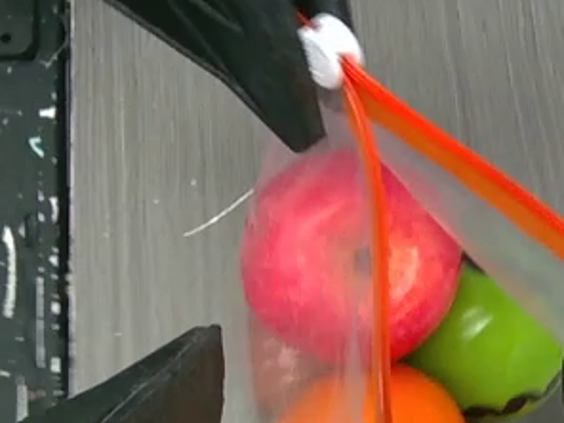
- pixel (492,96) distance from lens: 440 millimetres
- pixel (370,0) depth estimate: 462 millimetres
- red fruit pixel: (345,256)
